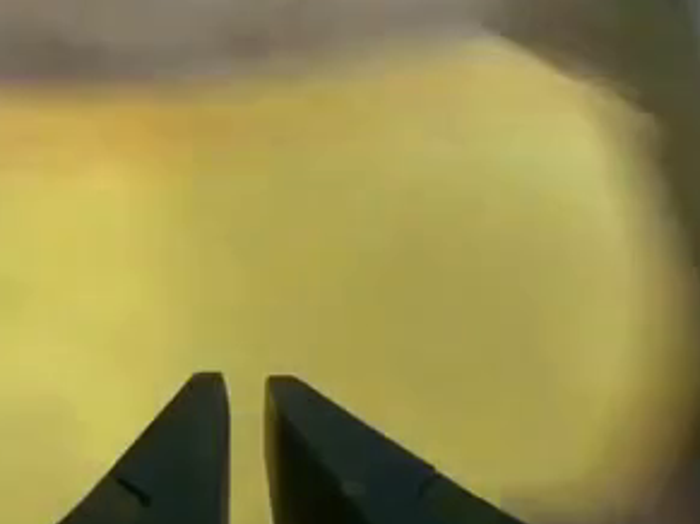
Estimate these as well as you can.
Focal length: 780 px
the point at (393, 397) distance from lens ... 15.9cm
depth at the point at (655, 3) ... 21.2cm
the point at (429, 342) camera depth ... 16.1cm
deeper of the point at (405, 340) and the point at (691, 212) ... the point at (691, 212)
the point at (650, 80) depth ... 20.9cm
